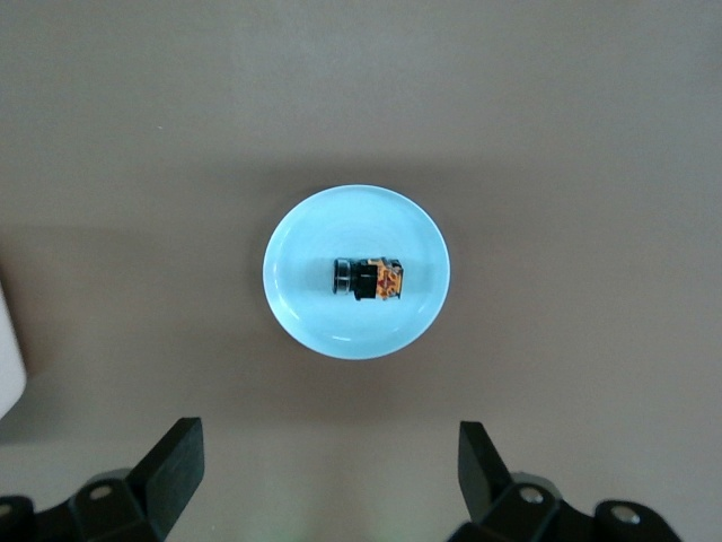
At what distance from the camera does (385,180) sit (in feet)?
1.389

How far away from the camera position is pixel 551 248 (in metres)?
0.456

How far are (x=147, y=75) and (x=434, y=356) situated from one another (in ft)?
1.301

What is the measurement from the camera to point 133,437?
0.508 m

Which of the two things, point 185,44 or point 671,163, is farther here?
point 671,163

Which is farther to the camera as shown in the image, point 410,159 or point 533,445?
point 533,445

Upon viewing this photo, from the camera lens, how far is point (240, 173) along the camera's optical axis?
414 mm

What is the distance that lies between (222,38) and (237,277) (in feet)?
0.721

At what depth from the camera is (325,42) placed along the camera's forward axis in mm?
380

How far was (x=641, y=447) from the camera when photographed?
55.3 cm

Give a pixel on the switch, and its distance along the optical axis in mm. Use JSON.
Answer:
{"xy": [369, 280], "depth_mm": 427}

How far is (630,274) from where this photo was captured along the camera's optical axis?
0.471 m

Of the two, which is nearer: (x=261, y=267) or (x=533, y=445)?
(x=261, y=267)

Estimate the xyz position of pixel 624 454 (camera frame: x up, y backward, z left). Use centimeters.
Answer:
(-23.4, -55.6, -33.5)

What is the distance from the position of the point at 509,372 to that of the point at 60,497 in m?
0.566

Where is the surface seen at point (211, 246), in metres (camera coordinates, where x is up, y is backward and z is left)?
(0.026, -0.437, 0.152)

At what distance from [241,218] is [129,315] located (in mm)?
163

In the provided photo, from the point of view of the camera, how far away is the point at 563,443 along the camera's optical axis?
0.545m
